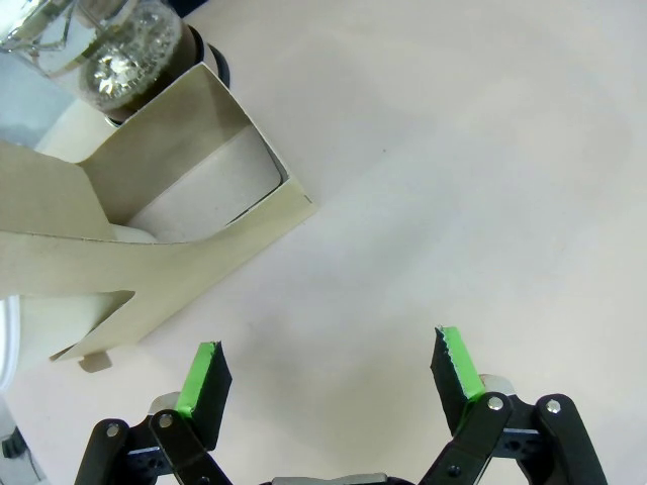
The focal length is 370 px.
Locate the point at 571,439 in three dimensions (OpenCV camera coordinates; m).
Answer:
(0.063, 0.049, 0.069)

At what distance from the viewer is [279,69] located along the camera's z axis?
0.851 ft

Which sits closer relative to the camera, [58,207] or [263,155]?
[58,207]

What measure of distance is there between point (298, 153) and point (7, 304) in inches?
7.97

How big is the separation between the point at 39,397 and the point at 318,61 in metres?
0.411

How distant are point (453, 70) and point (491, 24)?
6.4 centimetres

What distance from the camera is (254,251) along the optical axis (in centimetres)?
24.1

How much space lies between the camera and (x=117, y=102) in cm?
18.4

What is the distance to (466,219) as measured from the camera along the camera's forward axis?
0.761 feet

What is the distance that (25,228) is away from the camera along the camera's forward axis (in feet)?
0.311

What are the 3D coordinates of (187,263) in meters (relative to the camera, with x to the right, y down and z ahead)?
(-0.072, 0.008, 0.187)

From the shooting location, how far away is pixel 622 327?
0.681 ft

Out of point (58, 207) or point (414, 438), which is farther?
point (414, 438)

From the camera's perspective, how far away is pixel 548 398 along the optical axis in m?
0.086

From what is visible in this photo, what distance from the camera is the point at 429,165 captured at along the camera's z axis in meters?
0.238

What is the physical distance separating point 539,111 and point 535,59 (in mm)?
50
